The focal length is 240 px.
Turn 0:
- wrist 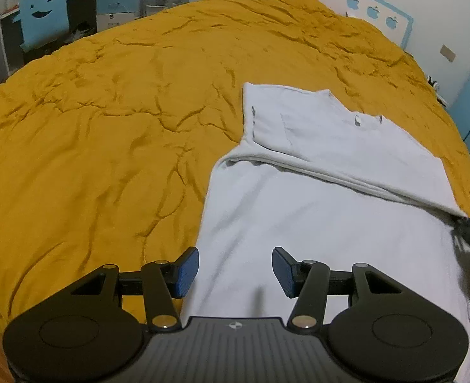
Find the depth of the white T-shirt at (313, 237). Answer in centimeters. 24.4 centimeters
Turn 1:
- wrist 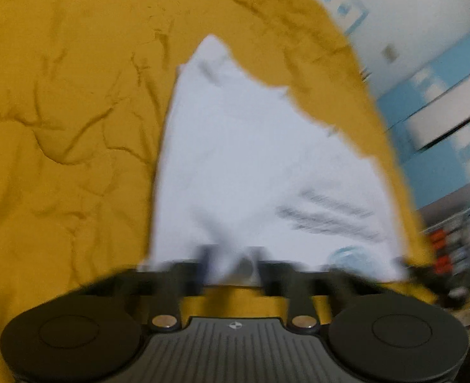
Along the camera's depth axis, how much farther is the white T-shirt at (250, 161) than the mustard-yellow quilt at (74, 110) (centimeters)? 9.9 centimeters
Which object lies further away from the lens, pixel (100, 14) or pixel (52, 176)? Pixel (100, 14)
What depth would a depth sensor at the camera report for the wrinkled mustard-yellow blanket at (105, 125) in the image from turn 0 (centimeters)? 28.6 centimeters
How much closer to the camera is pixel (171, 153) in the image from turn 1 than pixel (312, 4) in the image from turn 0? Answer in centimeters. 87.2 centimeters
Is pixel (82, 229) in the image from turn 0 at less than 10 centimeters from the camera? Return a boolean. False
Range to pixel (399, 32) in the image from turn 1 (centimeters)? 133.9 centimeters
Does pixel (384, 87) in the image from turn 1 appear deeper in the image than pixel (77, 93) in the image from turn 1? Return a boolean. True
